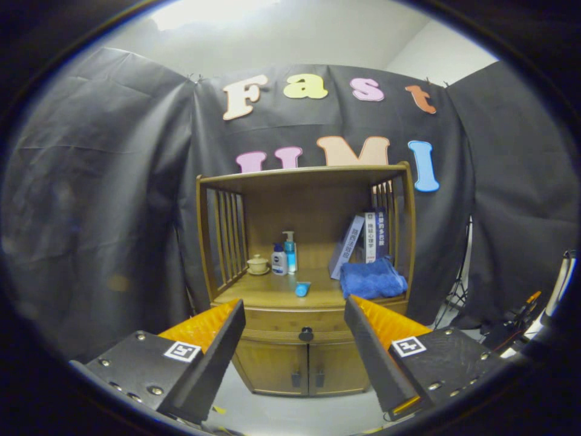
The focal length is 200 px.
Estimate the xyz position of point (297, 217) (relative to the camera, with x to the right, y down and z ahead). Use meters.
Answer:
(0.028, -0.002, 0.809)

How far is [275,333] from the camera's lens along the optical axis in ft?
1.456

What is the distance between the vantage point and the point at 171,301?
28.11 inches

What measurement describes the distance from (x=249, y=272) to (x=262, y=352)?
355 millimetres

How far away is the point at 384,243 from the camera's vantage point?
0.592m

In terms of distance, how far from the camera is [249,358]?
1.516ft

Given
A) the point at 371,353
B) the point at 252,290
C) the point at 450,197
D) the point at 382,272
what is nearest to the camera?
the point at 371,353

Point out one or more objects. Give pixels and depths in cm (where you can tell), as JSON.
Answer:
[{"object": "small blue tube", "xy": [302, 289], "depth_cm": 51.0}, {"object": "small lidded cup", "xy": [258, 264], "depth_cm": 71.9}, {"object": "countertop", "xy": [266, 293], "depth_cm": 54.1}, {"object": "wooden cabinet", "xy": [302, 181]}, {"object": "dark round knob", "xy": [306, 333], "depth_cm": 40.5}, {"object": "pump bottle", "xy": [290, 252], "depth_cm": 73.4}]

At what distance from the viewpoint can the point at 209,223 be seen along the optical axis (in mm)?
853

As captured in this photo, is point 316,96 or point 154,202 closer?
point 154,202

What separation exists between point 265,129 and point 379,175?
0.639 metres

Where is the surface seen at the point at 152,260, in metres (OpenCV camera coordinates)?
(-0.568, 0.189, 0.651)

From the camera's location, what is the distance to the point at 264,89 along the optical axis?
88.8 cm

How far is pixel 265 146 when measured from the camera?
0.877 m

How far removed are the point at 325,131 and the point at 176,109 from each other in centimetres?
77.3

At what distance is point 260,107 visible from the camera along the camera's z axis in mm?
887

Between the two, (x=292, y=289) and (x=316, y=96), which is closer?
(x=292, y=289)

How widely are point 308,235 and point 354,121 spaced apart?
0.689 meters
